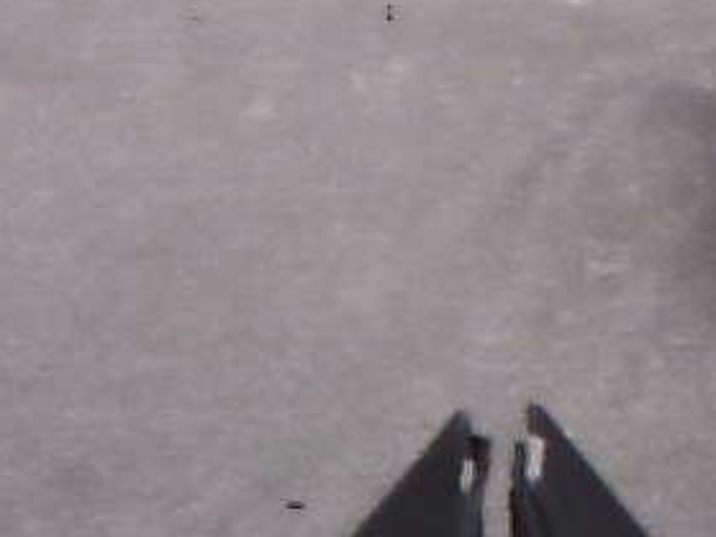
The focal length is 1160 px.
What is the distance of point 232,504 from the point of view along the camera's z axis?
26.8 cm

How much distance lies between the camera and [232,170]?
0.375 m

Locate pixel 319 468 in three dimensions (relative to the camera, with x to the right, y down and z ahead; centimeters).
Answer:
(-0.8, 4.5, 27.3)

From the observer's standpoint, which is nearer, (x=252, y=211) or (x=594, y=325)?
(x=594, y=325)

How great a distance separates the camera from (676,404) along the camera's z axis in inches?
11.03

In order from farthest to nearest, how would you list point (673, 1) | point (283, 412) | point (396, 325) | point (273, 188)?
point (673, 1) > point (273, 188) > point (396, 325) > point (283, 412)

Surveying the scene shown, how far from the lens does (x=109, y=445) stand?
0.937 ft

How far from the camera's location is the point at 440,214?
348mm

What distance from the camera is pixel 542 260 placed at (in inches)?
12.90

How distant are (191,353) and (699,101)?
0.195 metres

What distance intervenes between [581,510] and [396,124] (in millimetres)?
297

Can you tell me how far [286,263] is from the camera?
335 millimetres

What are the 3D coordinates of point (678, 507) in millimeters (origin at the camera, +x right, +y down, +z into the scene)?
(70, 53, 256)

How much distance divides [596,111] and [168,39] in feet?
0.553

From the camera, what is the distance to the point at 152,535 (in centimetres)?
26.4

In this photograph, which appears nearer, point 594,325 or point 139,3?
point 594,325

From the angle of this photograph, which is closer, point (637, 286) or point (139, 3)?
point (637, 286)

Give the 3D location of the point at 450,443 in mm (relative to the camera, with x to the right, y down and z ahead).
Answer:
(9, 17, 117)

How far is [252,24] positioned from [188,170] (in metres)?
0.103

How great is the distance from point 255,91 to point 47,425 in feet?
0.529

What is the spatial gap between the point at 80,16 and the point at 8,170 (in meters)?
0.109

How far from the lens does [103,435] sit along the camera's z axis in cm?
28.9

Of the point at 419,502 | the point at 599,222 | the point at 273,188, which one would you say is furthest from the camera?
the point at 273,188
